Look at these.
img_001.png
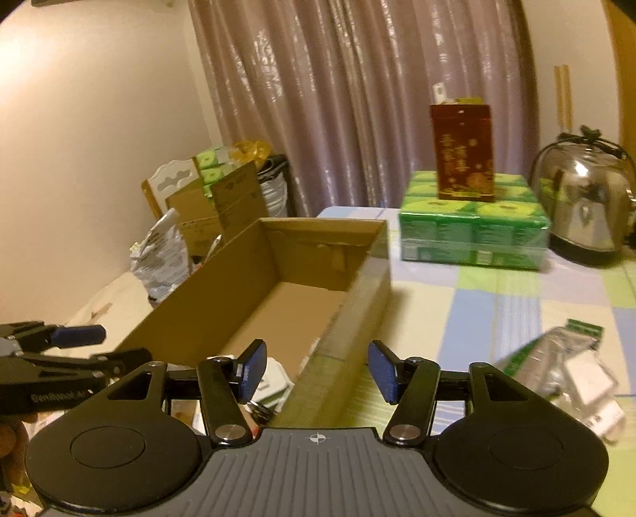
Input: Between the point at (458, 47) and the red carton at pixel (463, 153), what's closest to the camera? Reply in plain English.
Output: The point at (458, 47) and the red carton at pixel (463, 153) differ in depth, and the closer of them is the red carton at pixel (463, 153).
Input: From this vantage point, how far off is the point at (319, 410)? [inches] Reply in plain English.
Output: From where the picture was taken, the point at (319, 410) is about 9.7 in away.
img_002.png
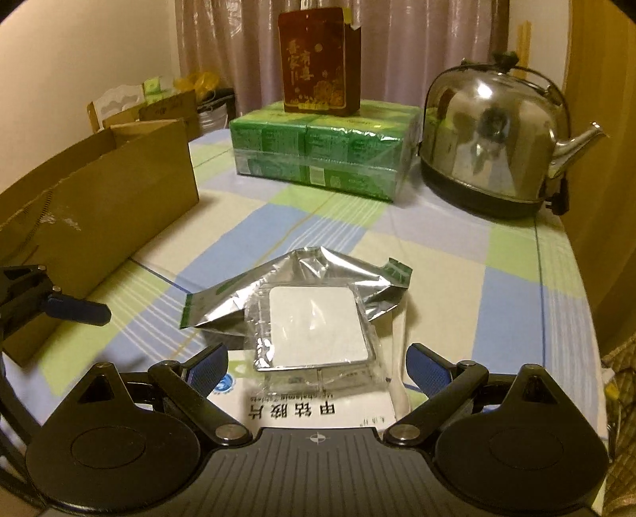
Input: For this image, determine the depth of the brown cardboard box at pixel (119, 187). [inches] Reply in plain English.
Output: The depth at the brown cardboard box at pixel (119, 187) is 10.7 in.
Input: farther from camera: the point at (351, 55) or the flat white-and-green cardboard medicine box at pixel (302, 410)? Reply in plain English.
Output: Of the point at (351, 55) and the flat white-and-green cardboard medicine box at pixel (302, 410), the camera is farther from the point at (351, 55).
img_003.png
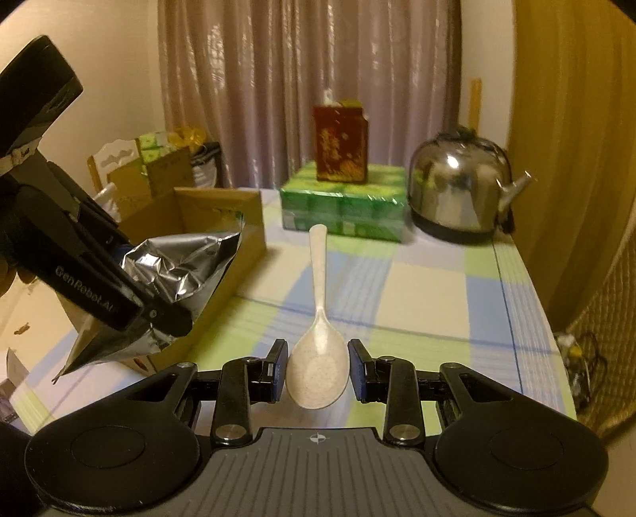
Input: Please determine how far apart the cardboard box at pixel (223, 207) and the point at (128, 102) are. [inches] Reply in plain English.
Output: The distance separating the cardboard box at pixel (223, 207) and the point at (128, 102) is roughly 65.1 in.
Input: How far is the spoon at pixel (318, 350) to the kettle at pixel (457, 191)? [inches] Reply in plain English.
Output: The straight-line distance between the spoon at pixel (318, 350) and the kettle at pixel (457, 191) is 21.9 in.
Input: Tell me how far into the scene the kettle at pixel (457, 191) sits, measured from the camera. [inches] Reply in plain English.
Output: From where the picture was taken, the kettle at pixel (457, 191) is about 22.0 in away.
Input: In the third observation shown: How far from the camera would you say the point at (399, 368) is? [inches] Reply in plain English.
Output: The point at (399, 368) sits 3.5 in from the camera.
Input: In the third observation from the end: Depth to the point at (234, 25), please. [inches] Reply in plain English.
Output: The distance between the camera and the point at (234, 25) comes out to 49.4 in.
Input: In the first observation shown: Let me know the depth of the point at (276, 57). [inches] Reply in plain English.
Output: From the look of it, the point at (276, 57) is 51.3 in from the camera.
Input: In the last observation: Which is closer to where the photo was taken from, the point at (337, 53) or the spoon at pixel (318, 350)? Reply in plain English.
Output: Between the point at (337, 53) and the spoon at pixel (318, 350), the one that comes first in depth is the spoon at pixel (318, 350).
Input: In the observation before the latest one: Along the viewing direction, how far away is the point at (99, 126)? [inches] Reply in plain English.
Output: The range from the camera to the point at (99, 126) is 39.4 in.
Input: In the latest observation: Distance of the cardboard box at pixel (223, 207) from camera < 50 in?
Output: yes
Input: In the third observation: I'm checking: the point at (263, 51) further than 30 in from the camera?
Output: yes
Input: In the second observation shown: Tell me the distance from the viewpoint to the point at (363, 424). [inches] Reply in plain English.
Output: The distance between the lens and the point at (363, 424) is 6.1 in.
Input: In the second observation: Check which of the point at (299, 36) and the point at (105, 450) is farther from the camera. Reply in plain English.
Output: Measured from the camera, the farther of the point at (299, 36) and the point at (105, 450) is the point at (299, 36).
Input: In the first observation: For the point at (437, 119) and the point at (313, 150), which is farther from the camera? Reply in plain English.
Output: Between the point at (437, 119) and the point at (313, 150), the object deeper in the scene is the point at (313, 150).
